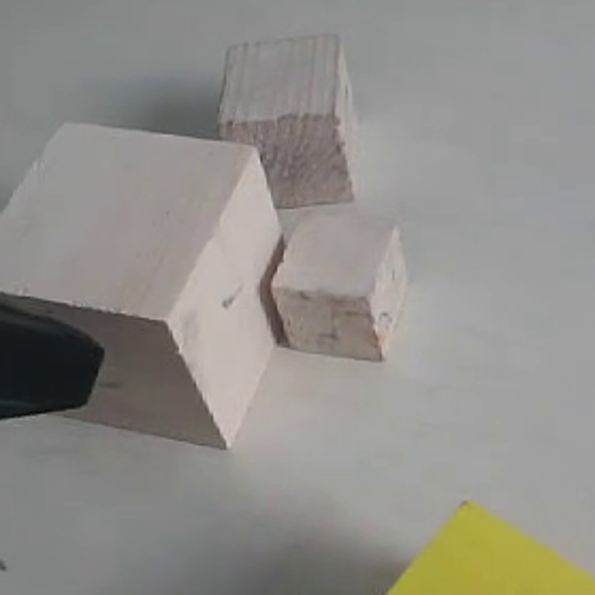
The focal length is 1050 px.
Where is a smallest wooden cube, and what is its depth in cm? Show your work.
Location: (338, 282)
Opposite edges: (325, 353), (354, 209)
Apparent span = sqrt((354 - 325)^2 + (353 - 209)^2) = 147 px
Actual span: about 5.6 cm
Distance from the camera = focal length * actual span / apparent span = 1050 * 5.6 / 147 = 40.0 cm
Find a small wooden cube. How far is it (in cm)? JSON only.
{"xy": [286, 114], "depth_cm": 41.9}
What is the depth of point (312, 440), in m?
0.395
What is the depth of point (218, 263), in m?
0.358
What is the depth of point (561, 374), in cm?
39.4
